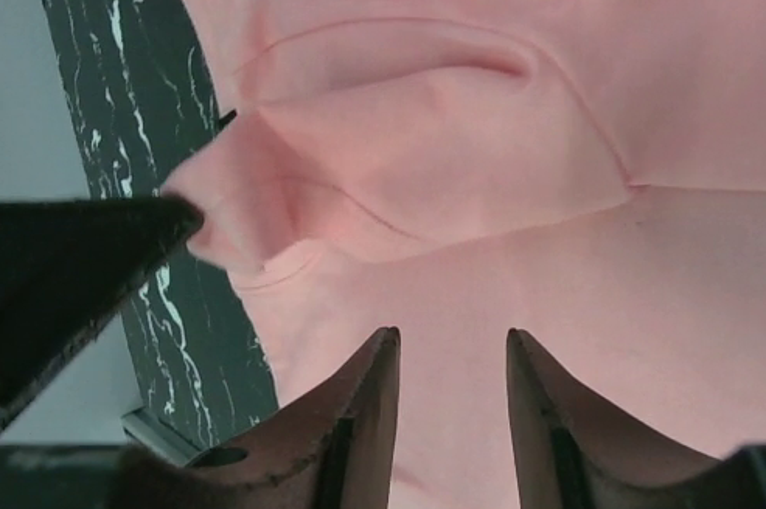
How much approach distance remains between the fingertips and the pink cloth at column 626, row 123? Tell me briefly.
5.3 centimeters or so.
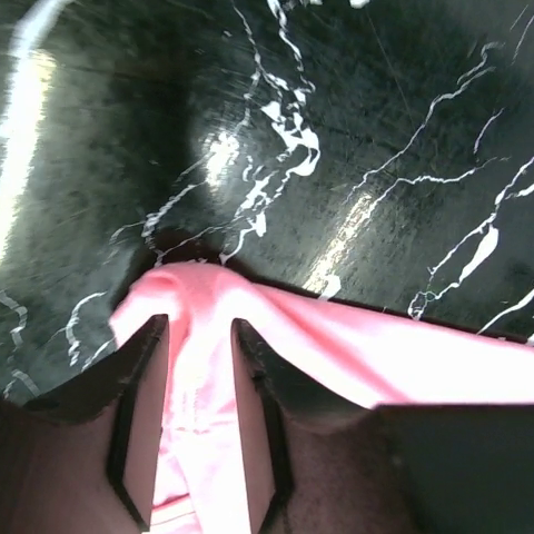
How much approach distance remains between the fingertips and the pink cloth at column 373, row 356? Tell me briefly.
1.9 centimeters or so.
